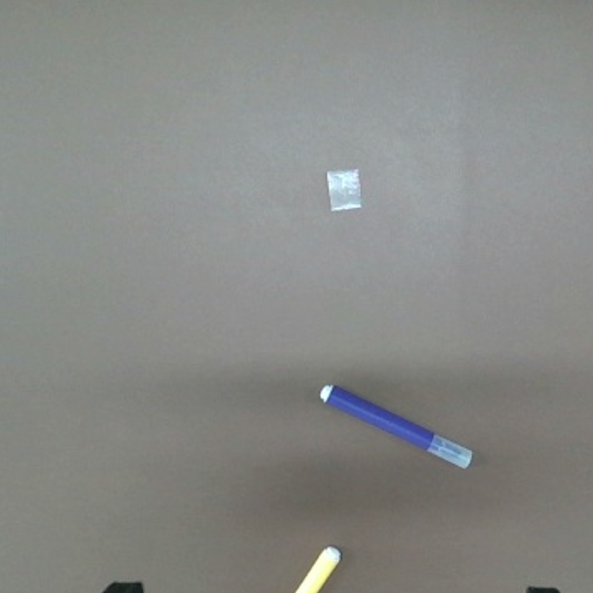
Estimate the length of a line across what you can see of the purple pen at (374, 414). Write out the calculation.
True size ≈ 13.4 cm
Endpoints: (323, 390), (470, 461)
Size in pixels = sqrt((470 - 323)^2 + (461 - 390)^2) = 163 px
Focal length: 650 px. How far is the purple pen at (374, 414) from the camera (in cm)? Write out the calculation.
Distance from the camera = focal length * true size / size in pixels = 650 * 13.4 / 163 = 53.4 cm
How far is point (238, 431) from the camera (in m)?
0.530
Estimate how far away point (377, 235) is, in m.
0.505
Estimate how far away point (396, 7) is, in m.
0.478
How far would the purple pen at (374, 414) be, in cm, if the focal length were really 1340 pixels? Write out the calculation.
Distance from the camera = focal length * true size / size in pixels = 1340 * 13.4 / 163 = 110.2 cm
